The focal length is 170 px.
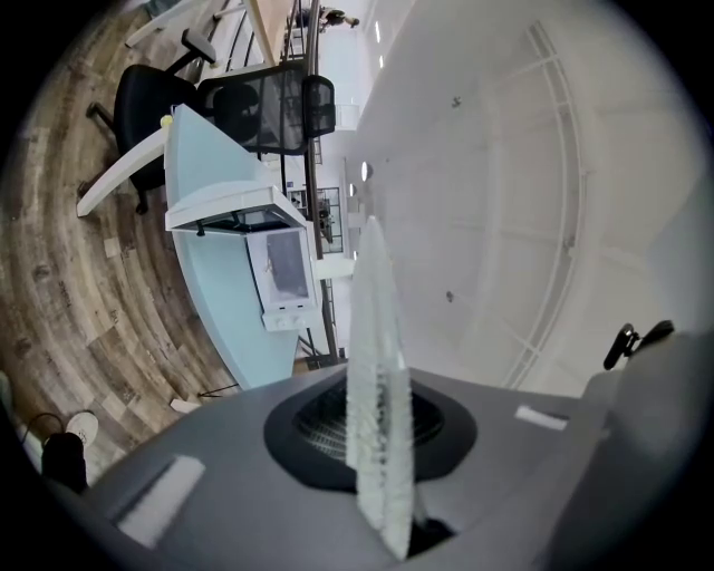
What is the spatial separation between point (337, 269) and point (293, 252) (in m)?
0.222

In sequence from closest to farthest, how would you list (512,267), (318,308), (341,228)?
(318,308)
(512,267)
(341,228)

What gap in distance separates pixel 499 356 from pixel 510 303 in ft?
3.098

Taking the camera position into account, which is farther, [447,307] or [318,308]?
[447,307]

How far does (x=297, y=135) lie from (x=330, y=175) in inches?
271.88

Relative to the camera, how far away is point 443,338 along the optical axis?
11.739 ft

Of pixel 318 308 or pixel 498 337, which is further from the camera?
pixel 498 337

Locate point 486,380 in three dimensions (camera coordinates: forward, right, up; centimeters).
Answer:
(246.0, 238.5, -183.2)

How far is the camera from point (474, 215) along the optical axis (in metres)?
2.468

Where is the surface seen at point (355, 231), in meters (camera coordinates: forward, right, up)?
(6.852, -0.189, 2.187)

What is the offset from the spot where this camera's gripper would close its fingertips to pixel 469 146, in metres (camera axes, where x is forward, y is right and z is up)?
(2.010, 1.876, 2.423)

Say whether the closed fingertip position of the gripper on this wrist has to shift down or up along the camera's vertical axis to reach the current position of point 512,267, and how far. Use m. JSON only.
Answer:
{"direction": "up", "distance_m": 0.297}

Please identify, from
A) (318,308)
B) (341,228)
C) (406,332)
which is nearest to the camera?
(318,308)

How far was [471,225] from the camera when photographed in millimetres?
2576

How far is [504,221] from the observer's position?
1.971 meters

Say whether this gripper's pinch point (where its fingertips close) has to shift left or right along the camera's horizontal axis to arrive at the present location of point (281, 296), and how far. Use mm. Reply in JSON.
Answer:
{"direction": "left", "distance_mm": 331}

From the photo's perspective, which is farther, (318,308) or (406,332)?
(406,332)

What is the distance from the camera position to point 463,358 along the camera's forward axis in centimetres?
304.1

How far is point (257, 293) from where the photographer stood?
0.646 metres

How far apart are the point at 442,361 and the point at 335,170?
778.2 centimetres

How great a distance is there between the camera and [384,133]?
12.568 ft

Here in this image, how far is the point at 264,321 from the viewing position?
2.096ft

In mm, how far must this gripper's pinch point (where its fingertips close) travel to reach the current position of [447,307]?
3796

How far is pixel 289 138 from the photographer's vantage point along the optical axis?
0.688 meters

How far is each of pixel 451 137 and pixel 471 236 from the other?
1.969 meters

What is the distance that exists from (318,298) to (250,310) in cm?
28.6

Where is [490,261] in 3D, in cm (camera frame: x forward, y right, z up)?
(234.4, 213.1, 36.2)
